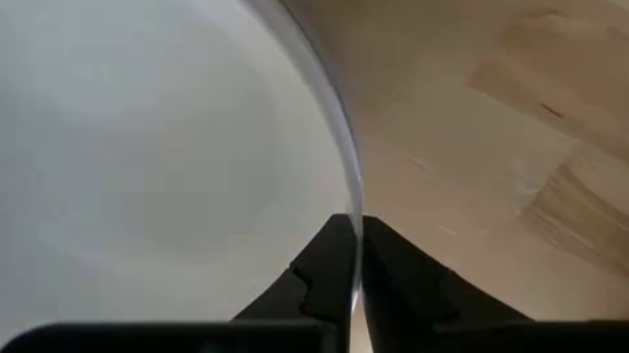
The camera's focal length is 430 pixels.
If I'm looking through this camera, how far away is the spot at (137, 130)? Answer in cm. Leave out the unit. 15.7
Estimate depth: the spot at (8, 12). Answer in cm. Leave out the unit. 13.6
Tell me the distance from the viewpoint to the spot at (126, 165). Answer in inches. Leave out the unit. 6.4
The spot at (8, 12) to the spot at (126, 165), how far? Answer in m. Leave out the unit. 0.062
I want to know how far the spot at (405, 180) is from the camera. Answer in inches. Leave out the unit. 7.1
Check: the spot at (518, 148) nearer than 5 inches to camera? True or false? False
